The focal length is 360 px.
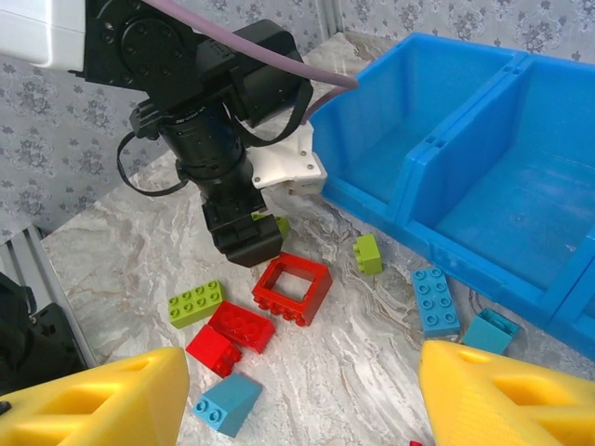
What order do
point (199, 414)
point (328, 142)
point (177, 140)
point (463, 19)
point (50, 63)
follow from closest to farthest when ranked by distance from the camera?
point (50, 63) → point (177, 140) → point (199, 414) → point (328, 142) → point (463, 19)

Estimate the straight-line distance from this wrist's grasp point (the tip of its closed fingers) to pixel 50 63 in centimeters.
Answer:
22.2

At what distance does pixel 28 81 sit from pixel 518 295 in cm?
66.7

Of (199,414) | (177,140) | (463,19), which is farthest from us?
(463,19)

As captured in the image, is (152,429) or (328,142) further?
(328,142)

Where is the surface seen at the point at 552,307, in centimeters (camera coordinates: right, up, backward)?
(19.4, -6.4, -27.5)

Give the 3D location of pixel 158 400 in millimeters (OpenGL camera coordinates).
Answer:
(-30, -38, -77)

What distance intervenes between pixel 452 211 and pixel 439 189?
6.4 centimetres

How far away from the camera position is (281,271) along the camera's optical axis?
1.375ft

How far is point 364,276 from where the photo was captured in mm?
398

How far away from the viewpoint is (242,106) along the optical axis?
0.29m

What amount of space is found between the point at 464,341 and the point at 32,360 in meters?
0.41

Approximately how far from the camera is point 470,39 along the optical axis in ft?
2.02

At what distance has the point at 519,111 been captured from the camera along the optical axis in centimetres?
41.8

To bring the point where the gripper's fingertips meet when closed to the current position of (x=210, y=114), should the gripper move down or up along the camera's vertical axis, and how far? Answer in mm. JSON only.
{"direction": "up", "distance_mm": 118}

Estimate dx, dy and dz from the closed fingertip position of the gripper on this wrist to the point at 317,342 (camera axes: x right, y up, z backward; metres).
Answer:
(0.018, -0.084, -0.271)

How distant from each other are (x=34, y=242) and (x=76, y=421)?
2.136ft

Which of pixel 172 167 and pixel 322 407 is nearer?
pixel 322 407

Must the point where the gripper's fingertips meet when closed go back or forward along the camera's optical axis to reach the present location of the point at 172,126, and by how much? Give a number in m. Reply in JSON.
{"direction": "forward", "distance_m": 0.176}

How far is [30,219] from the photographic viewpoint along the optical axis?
608 millimetres

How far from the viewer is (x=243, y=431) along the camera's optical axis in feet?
1.08

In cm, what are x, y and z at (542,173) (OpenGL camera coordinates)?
(28.6, 5.9, -42.2)

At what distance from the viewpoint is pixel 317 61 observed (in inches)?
28.73

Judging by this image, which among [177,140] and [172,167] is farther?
[172,167]

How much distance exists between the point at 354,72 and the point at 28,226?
0.63 m

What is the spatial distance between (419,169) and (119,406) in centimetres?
31.5

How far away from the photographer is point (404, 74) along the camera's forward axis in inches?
19.46
